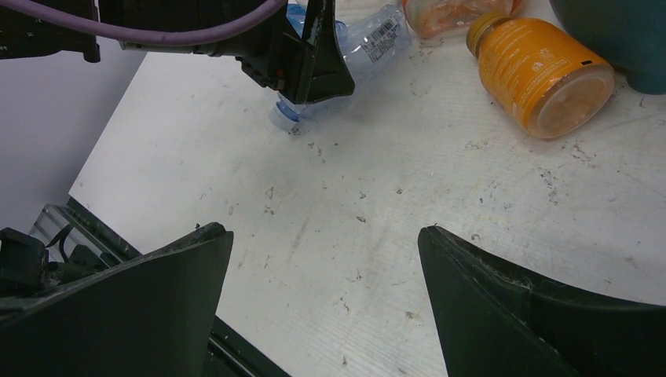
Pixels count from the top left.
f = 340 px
<question>How far do I shift left or right to line up with the small orange bottle at pixel (x=549, y=80) in centimeters? Tell me briefly.</question>
<answer>14.8 centimeters to the right.</answer>
<question>How much approach distance remains between the fingertips and the crushed blue-labelled bottle at pixel (x=373, y=39) in centimeters? Tell me briefly.</question>
<answer>Estimated 28.9 centimeters.</answer>
